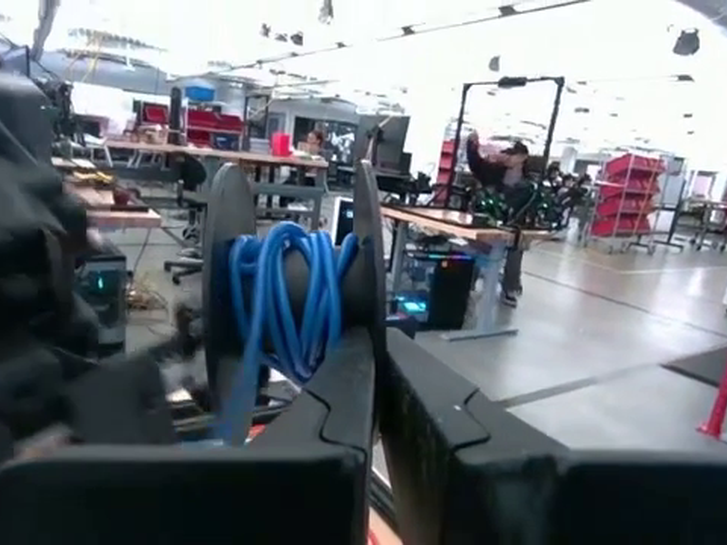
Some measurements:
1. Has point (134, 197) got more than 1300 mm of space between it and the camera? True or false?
True.
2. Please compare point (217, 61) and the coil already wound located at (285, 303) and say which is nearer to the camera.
coil already wound located at (285, 303)
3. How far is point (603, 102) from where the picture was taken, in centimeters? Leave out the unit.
542
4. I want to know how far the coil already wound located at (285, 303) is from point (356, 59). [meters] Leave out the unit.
5.58
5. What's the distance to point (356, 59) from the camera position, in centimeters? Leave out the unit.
520
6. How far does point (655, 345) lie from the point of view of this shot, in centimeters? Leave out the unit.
360
